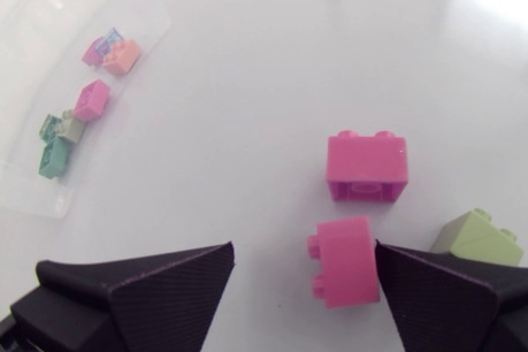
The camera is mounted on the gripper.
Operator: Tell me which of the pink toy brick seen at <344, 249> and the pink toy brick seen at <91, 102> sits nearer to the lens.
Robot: That's the pink toy brick seen at <344, 249>.
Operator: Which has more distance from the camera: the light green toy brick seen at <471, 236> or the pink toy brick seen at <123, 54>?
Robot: The farther one is the pink toy brick.
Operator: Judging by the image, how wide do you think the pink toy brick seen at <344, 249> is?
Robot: Roughly 19 millimeters.
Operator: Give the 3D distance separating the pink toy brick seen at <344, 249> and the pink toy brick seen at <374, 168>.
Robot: That's roughly 32 millimeters.
